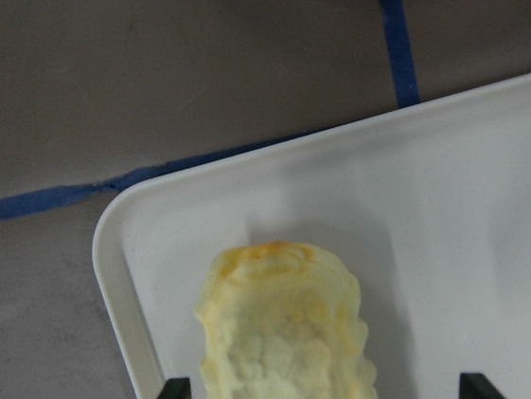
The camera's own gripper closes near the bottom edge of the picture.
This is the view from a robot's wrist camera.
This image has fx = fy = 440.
end effector lateral offset to the bread seen at (289, 376) (centimetres): left by 1.2
sensor-to-bread seen at (289, 376) distance (centimetres): 16.6
